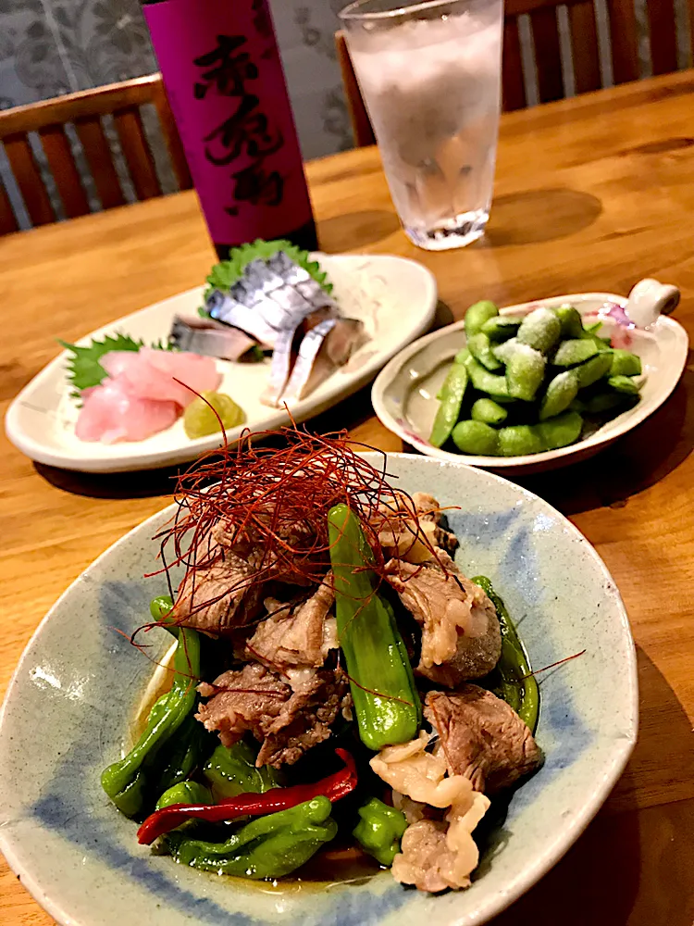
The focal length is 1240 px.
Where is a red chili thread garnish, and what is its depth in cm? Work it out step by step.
Position in the image: (275, 515)
Opposite edges: (161, 551), (386, 476)
Apparent size = sqrt((386 - 161)**2 + (551 - 476)**2) = 237 px
Real size ~ 7.5 cm
Distance from the camera = focal length * real size / apparent size = 1240 * 7.5 / 237 = 39.2 cm
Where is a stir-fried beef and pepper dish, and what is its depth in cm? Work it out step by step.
Position in the image: (324, 678)
Opposite edges: (283, 433), (339, 878)
Apparent size = sqrt((339 - 283)**2 + (878 - 433)**2) = 449 px
Real size ~ 12.7 cm
Distance from the camera = focal length * real size / apparent size = 1240 * 12.7 / 449 = 35.1 cm
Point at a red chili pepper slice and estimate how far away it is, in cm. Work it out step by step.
Position in the image: (252, 803)
Opposite edges: (137, 831), (355, 777)
Apparent size = sqrt((355 - 137)**2 + (831 - 777)**2) = 225 px
Real size ~ 6.1 cm
Distance from the camera = focal length * real size / apparent size = 1240 * 6.1 / 225 = 33.6 cm
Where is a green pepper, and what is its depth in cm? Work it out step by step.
Position in the image: (370, 640)
Opposite edges: (337, 505), (394, 742)
Apparent size = sqrt((394 - 337)**2 + (742 - 505)**2) = 244 px
Real size ~ 6.8 cm
Distance from the camera = focal length * real size / apparent size = 1240 * 6.8 / 244 = 34.6 cm
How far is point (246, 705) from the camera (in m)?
0.352
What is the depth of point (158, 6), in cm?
56.9
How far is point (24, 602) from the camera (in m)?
0.454
